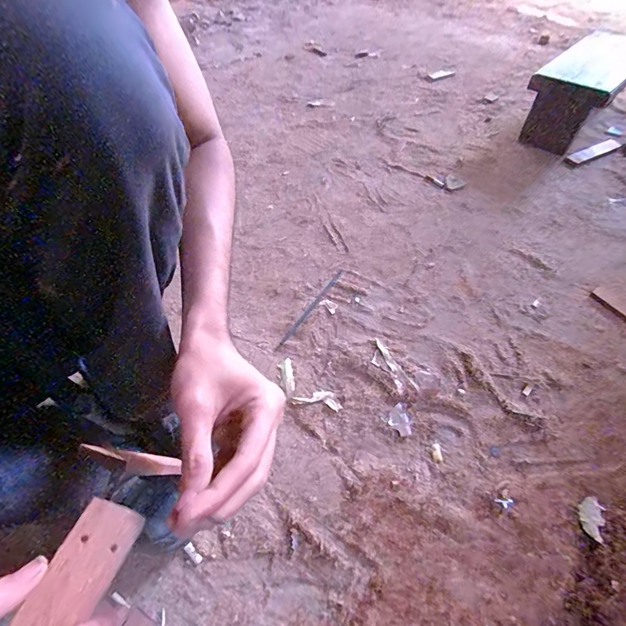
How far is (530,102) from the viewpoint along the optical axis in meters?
0.99

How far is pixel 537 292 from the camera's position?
63.9 centimetres

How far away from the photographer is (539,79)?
0.90m

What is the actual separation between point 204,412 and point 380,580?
34.4 cm

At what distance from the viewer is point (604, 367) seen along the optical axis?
22.08 inches

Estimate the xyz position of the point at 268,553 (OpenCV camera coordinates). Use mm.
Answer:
(-55, 296, 423)

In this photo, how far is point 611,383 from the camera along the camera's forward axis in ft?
1.80

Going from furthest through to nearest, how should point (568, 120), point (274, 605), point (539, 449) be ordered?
point (568, 120), point (539, 449), point (274, 605)

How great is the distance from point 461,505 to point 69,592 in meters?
0.43

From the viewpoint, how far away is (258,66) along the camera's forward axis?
135.9cm

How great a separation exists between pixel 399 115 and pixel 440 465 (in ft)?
3.15

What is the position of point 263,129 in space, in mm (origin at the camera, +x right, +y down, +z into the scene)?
(-153, -562, 1050)

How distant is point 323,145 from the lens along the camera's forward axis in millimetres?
990

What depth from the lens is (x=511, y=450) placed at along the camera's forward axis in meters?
0.49

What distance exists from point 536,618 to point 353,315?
1.473 ft

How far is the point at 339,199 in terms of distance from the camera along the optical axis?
0.86 meters

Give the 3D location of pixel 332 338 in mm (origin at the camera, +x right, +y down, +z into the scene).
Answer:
(33, 44, 604)

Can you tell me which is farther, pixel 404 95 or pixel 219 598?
pixel 404 95

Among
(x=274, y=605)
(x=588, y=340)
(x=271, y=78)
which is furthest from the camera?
(x=271, y=78)

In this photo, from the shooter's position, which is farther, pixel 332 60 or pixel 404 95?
pixel 332 60

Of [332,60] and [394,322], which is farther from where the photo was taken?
[332,60]

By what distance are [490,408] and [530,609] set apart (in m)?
0.23

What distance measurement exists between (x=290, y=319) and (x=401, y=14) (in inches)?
88.16
